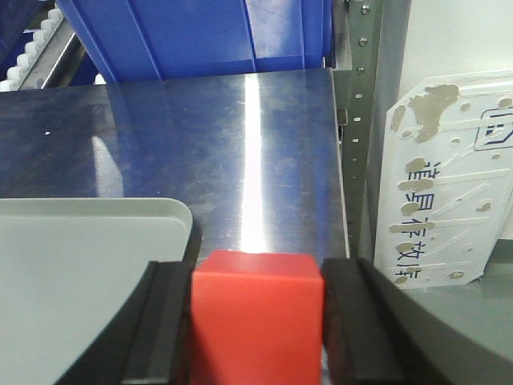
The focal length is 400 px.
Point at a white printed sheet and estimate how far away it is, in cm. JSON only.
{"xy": [449, 177], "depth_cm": 86.0}
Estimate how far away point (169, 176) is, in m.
0.400
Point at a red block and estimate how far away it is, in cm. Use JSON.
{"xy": [256, 321], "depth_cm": 9.9}
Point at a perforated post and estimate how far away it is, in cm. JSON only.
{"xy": [361, 119], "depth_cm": 72.0}
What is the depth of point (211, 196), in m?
0.371
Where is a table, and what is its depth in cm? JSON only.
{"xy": [241, 137], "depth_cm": 42.8}
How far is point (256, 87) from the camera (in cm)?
49.1
